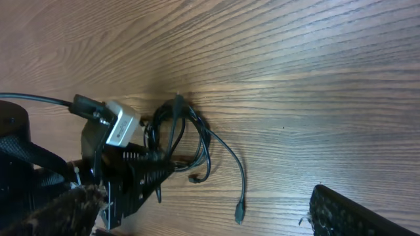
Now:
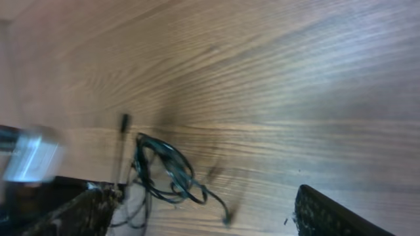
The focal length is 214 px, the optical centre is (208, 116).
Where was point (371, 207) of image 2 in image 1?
[352, 157]
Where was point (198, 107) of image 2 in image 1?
[176, 70]
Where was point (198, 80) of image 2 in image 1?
[174, 40]
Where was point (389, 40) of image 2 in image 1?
out of view
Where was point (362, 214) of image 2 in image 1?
[344, 164]
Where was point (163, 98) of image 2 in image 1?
[139, 63]
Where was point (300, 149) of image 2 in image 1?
[283, 105]
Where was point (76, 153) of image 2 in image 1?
[57, 132]
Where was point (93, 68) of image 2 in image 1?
[61, 37]
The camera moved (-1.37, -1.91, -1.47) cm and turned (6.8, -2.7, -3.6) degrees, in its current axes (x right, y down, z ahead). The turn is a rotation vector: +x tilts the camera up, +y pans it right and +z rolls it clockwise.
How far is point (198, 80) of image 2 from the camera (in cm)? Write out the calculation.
In image 1: (174, 40)
Lens distortion: small
Corrected for the turn = (174, 40) rotated by (-6.8, 2.7, 3.6) degrees = (189, 66)
Shift in y = 66 − 80 = -14 px
Pixels from centre = 66 − 116 = -50 px
Depth = (focal length × move down − pixels from centre × move ahead) ÷ shift = (214 × (-1.91) − (-50) × (-1.47)) ÷ (-14) = (-408.74 − 73.5) ÷ (-14) = -482.24 ÷ (-14) = 34.4 cm
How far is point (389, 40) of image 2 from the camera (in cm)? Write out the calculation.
In image 1: out of view, so can't triangulate
Depth ≈ 21.6 cm
